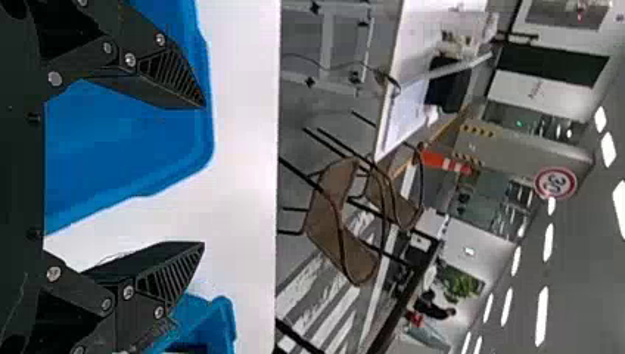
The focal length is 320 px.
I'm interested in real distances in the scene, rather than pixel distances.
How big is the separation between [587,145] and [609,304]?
4.788 metres

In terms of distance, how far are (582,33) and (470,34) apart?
859.4cm

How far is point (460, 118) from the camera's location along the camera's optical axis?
7.568 meters

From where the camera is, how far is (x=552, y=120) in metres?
8.095

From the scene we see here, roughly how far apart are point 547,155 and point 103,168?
827.4 centimetres

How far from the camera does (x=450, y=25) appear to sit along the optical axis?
1222 millimetres

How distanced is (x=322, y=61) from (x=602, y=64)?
9.154 metres

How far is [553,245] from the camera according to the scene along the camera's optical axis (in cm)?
643.8

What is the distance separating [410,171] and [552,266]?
11.913 ft

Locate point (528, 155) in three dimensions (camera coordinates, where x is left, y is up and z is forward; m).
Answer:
(-4.708, 0.442, 6.911)

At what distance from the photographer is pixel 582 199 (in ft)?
19.531

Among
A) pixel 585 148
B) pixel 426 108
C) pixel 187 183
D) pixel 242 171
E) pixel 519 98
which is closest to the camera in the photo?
pixel 187 183

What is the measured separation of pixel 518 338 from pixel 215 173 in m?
7.595

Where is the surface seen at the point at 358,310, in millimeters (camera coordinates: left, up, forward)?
(-803, -2352, 5548)

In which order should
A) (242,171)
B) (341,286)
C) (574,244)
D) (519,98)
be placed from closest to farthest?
(242,171) → (341,286) → (574,244) → (519,98)

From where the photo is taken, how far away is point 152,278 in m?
0.132

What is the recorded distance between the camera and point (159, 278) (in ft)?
0.446

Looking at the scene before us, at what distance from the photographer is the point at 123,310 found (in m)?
0.117

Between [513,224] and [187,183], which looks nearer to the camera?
[187,183]

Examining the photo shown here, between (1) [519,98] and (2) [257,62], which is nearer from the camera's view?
(2) [257,62]

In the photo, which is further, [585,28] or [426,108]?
[585,28]

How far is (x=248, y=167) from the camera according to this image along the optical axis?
0.499 meters

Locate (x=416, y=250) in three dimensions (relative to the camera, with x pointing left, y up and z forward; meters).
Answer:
(-1.896, -1.361, 5.834)
